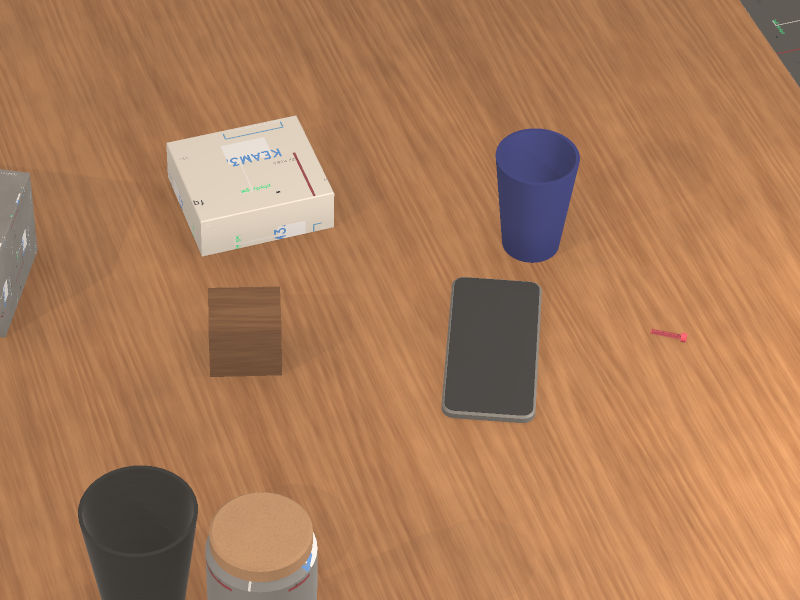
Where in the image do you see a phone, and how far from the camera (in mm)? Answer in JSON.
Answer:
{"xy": [492, 350], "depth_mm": 2142}

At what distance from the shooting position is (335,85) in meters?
2.378

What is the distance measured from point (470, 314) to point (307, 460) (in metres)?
0.199

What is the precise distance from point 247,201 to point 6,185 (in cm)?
20.0

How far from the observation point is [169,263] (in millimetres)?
2214

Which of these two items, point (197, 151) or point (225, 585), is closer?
point (225, 585)

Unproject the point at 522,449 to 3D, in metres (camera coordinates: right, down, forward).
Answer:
(0.095, 0.116, 2.079)

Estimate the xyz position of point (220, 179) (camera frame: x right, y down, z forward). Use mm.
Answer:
(-149, -100, 2228)

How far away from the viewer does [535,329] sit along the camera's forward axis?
2159 millimetres

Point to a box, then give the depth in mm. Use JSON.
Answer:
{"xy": [250, 185], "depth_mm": 2224}

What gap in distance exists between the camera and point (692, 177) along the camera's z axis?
2.304m

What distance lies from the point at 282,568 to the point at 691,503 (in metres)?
0.382

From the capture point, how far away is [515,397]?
2106mm

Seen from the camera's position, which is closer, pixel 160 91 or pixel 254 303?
pixel 254 303

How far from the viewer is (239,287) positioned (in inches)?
83.58

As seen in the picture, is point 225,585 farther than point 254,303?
No

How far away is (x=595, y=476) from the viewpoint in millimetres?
2061

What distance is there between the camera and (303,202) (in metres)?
2.216

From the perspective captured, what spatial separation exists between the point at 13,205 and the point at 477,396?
0.398 meters
